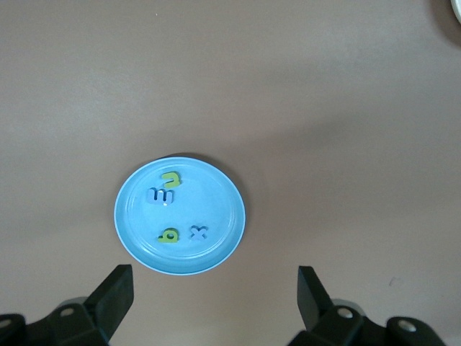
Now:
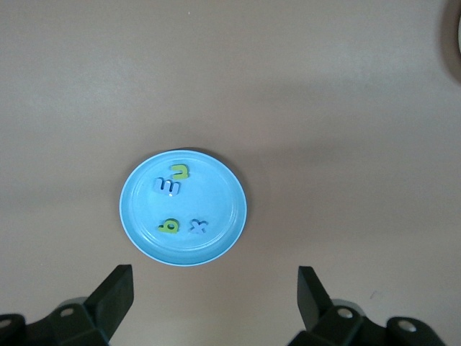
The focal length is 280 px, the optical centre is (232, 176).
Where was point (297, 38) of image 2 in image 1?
[274, 24]
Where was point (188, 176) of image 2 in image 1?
[180, 183]
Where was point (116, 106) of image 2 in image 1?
[97, 121]
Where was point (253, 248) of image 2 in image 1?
[259, 248]
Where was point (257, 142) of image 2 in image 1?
[247, 138]
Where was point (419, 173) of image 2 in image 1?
[425, 149]
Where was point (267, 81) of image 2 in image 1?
[248, 73]
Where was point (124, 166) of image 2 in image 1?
[115, 180]
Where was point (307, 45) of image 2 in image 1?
[286, 29]
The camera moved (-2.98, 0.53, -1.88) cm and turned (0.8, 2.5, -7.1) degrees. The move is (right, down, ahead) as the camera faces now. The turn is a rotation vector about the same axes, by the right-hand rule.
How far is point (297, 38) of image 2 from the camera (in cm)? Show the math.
Match in image 1: (274, 24)
Lens distortion: small
Without the rotation = (274, 24) rotated by (-0.8, -2.5, 7.1) degrees = (279, 36)
Shift in x = 279 - 297 = -18 px
Pixels from centre = 279 - 232 = 47 px
Depth = (focal length * move right - pixels from centre * move ahead) / shift = (280 * (-2.98) - 47 * (-1.88)) / (-18) = (-834.4 - (-88.36)) / (-18) = -746.04 / (-18) = 41.4 cm
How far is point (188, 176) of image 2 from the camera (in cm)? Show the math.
Match in image 1: (180, 183)
Lens distortion: small
Without the rotation = (180, 183) rotated by (-0.8, -2.5, 7.1) degrees = (167, 180)
Shift in x = 167 - 188 = -21 px
Pixels from centre = 167 - 232 = -65 px
Depth = (focal length * move right - pixels from centre * move ahead) / shift = (280 * (-2.98) - (-65) * (-1.88)) / (-21) = (-834.4 - 122.2) / (-21) = -956.6 / (-21) = 45.6 cm
